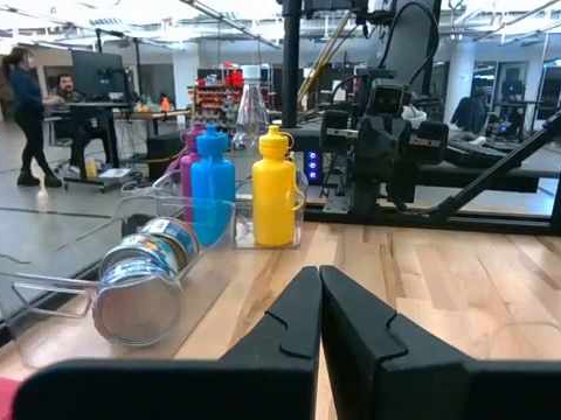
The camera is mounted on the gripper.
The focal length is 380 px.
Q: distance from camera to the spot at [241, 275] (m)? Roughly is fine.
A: 0.5
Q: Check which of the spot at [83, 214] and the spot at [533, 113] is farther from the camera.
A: spot at [533, 113]
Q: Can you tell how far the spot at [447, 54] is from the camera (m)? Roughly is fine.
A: 4.7
